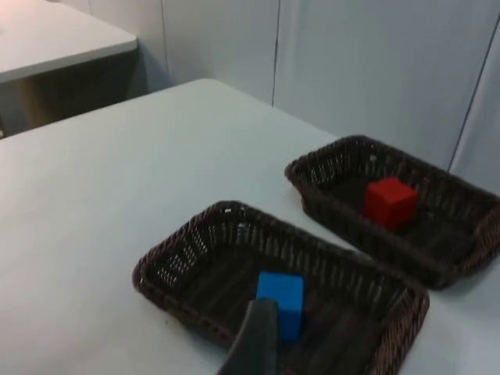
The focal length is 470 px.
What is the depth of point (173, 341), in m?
0.53
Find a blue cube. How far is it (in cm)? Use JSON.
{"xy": [283, 288], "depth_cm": 51.2}
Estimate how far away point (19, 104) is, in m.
1.37
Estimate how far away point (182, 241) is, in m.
0.58
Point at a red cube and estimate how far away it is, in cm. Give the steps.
Position in the image: (389, 199)
Opposite edges: (366, 190), (412, 213)
Size in the image = √((412 - 366)² + (213 - 190)²) = 51 px
True size ≈ 7.2 cm
Depth = focal length × true size / size in the image = 470 × 7.2 / 51 = 66.4 cm
